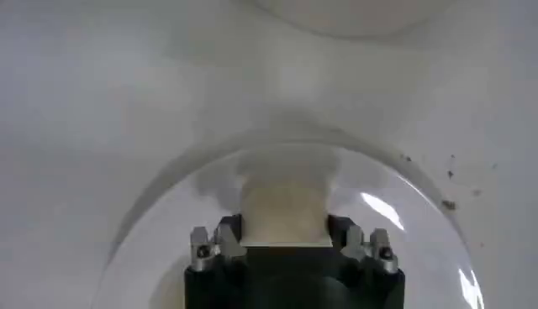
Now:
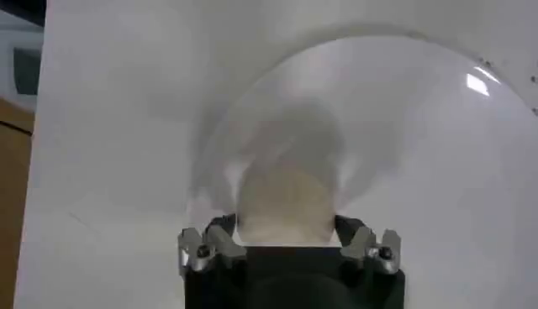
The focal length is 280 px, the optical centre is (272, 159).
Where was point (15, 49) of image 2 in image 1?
out of view
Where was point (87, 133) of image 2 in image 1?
out of view
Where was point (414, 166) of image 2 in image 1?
hidden
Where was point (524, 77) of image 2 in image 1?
[441, 171]
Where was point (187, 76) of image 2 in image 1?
[101, 177]
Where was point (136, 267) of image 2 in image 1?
out of view
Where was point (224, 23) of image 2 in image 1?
[143, 121]
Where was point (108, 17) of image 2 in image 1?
[18, 116]
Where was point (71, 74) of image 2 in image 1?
out of view
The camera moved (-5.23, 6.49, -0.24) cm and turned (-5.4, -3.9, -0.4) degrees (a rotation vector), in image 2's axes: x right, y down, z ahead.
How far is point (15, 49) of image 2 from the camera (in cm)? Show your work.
Match in image 1: out of view, so can't triangulate
Depth by eye ~ 73.5 cm
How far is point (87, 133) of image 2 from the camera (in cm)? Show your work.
Match in image 1: out of view, so can't triangulate
Depth by eye ~ 24.0 cm
